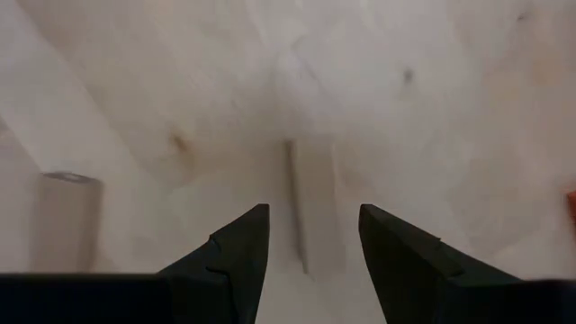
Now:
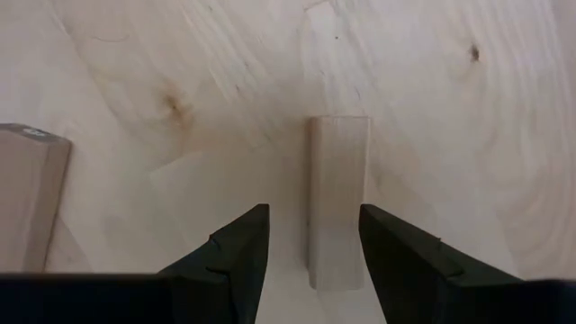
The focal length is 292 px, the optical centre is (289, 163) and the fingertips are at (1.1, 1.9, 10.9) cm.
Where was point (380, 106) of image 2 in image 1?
[342, 125]
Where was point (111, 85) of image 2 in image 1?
[128, 132]
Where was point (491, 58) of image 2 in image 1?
[424, 79]
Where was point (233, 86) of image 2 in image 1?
[224, 122]
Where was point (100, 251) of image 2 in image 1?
[130, 261]
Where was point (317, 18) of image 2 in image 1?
[285, 62]
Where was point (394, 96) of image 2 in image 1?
[352, 118]
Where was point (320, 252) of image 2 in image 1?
[309, 244]
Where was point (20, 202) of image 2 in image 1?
[67, 231]
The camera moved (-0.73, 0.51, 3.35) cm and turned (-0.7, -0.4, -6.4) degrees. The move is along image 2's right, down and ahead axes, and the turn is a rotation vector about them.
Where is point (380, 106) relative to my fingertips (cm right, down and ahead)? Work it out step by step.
Same point in image 1: (342, 125)
Lens distortion: small
With the camera's turn undone = (342, 125) rotated by (0.7, 0.4, 6.4) degrees = (348, 128)
Shift in x = 348 − 380 = -32 px
Pixels from centre = 348 − 289 = 59 px
Depth = (focal length × move right − pixels from centre × move ahead) / shift = (292 × (-0.73) − 59 × 3.35) / (-32) = (-213.16 − 197.65) / (-32) = -410.81 / (-32) = 12.8 cm
Right of the camera = (x − centre x) × depth / focal length = (380 − 289) × 12.8 / 292 = 4.0 cm
Down from the camera = (y − centre y) × depth / focal length = (106 − 163) × 12.8 / 292 = -2.5 cm
From the fingertips = (right, down, depth) − fingertips = (4.0, -2.5, 12.8) − (1.1, 1.9, 10.9) = (2.9, -4.4, 1.9) cm
Would closing now pinch that exact spot? no
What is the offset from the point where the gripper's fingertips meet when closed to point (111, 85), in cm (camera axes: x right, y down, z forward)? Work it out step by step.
Same point in image 1: (128, 132)
Lens distortion: small
With the camera's turn undone = (128, 132) rotated by (0.7, 0.4, 6.4) degrees = (135, 111)
Shift in y = 111 − 85 = 26 px
Pixels from centre = 111 − 163 = -52 px
Depth = (focal length × move down − pixels from centre × move ahead) / shift = (292 × 0.51 − (-52) × 3.35) / 26 = (148.92 − (-174.2)) / 26 = 323.12 / 26 = 12.4 cm
Right of the camera ≈ -7.7 cm
Down from the camera ≈ -3.4 cm
From the fingertips = (right, down, depth) − fingertips = (-7.7, -3.4, 12.4) − (1.1, 1.9, 10.9) = (-8.8, -5.3, 1.5) cm
Would closing now pinch that exact spot? no
